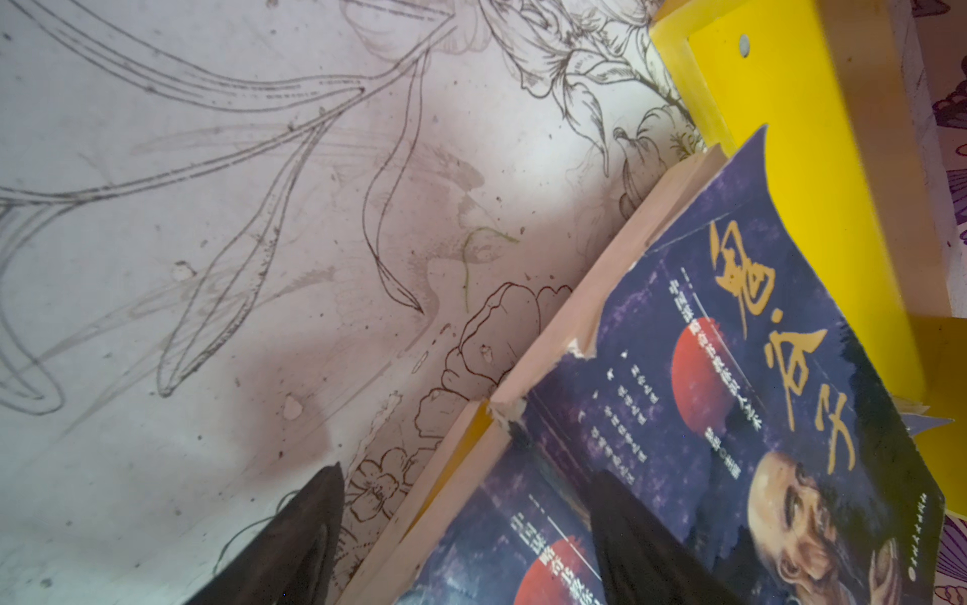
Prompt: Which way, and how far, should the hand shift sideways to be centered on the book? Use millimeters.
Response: right 83 mm

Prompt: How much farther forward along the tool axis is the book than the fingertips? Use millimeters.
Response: 32 mm

